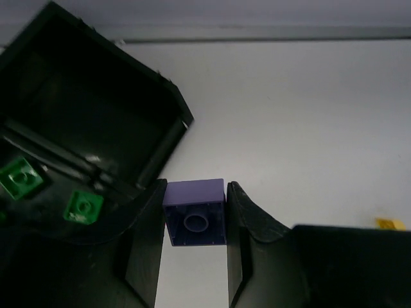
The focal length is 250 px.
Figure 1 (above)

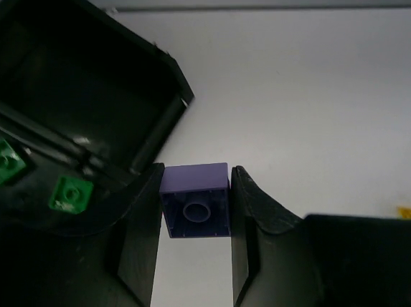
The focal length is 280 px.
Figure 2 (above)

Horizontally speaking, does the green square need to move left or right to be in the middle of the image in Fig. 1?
right
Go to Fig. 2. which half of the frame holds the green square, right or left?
left
